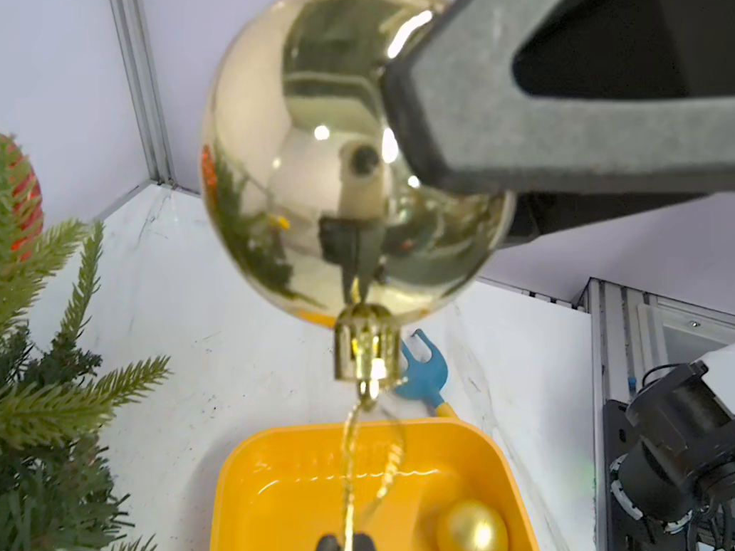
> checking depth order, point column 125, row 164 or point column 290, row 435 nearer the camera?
point column 290, row 435
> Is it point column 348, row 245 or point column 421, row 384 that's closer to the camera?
point column 348, row 245
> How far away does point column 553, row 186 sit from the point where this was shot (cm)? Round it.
7 cm
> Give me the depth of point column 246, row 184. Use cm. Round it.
7 cm
